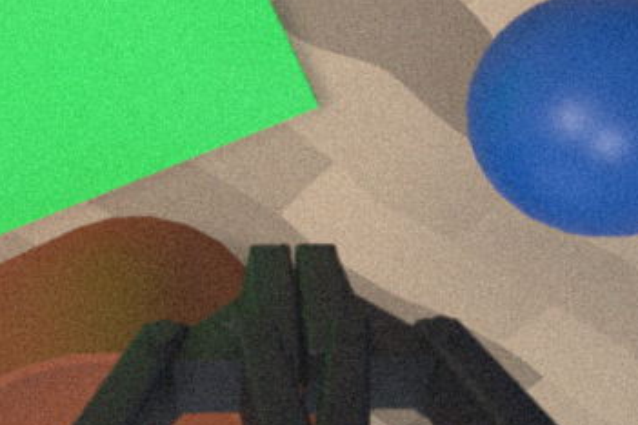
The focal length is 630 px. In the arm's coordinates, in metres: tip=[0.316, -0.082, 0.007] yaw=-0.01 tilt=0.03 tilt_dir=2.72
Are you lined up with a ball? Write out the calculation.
Ball: at (602, 111)
Spot straight below the gripper: (280, 120)
Offset right in the image ≈ 0.059 m
Offset up in the image ≈ 0.032 m
Image right, in the arm's axes = (cos(yaw), sin(yaw)) = (cos(-0.01), sin(-0.01)) = (1.000, -0.010)
Image up, in the arm's axes = (-sin(yaw), cos(yaw)) = (0.010, 1.000)
Move = offset right * image right + offset up * image up = 0.059 * (1.000, -0.010) + 0.032 * (0.010, 1.000) = (0.059, 0.031) m
Goal = tip + move = (0.316, -0.082) + (0.059, 0.031) = (0.375, -0.051) m
Length of the move = sqrt(0.059^2 + 0.031^2) = 0.067 m
Lined up (within 0.02 m)? 0.067 >= 0.02, so no
